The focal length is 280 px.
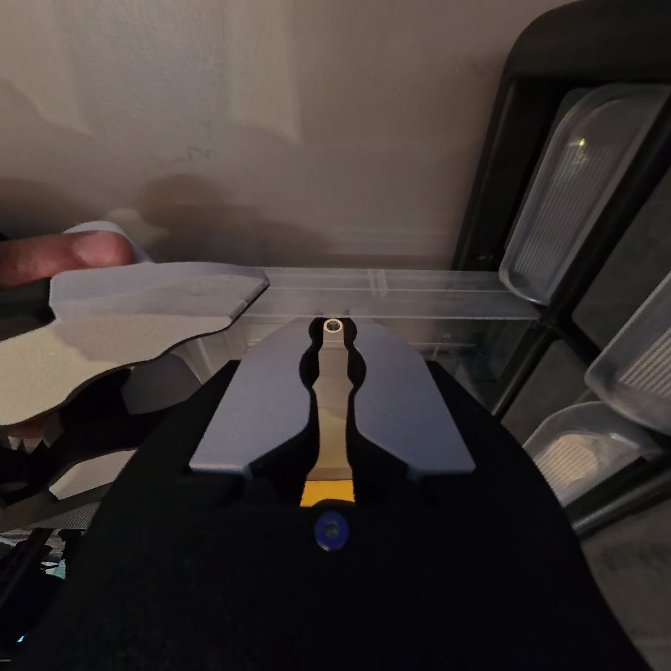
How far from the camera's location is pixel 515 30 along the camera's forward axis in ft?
0.305

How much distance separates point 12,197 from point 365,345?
0.171 meters

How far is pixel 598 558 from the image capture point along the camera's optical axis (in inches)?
3.08

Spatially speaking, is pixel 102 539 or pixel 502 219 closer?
pixel 102 539

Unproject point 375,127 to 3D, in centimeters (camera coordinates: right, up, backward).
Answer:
(1.6, 8.2, -11.1)

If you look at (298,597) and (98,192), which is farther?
(98,192)

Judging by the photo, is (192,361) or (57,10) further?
(192,361)

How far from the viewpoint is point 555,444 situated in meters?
0.078

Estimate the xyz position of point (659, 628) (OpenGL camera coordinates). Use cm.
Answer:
(7.2, -6.5, -6.2)

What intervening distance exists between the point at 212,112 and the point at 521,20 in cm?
11.0

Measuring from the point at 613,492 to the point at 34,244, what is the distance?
160mm

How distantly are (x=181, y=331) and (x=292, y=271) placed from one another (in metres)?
0.053

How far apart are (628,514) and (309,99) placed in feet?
0.523

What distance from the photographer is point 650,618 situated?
0.064 meters

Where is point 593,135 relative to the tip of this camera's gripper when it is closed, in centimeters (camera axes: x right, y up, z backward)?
(6.2, 3.8, 7.6)

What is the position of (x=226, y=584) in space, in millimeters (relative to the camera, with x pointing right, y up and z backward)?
(-16, -38, -43)

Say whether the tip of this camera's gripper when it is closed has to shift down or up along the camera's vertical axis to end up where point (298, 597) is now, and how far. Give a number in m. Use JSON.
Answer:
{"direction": "down", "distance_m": 0.049}

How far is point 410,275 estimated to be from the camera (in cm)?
12.1

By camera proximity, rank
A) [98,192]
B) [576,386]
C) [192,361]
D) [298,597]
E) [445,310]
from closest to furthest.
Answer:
[298,597] → [576,386] → [445,310] → [98,192] → [192,361]

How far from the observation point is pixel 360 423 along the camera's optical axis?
0.240 feet

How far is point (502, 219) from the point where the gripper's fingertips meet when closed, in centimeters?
8.4

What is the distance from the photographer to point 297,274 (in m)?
0.119

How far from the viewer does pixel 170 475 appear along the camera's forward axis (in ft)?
0.200

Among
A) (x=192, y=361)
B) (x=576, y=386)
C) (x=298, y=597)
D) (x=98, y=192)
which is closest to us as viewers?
(x=298, y=597)

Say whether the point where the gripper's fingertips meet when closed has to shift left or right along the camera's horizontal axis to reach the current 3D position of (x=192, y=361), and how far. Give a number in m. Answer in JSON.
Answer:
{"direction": "left", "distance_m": 0.097}

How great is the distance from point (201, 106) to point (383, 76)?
68mm

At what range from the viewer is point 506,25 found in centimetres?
9.2
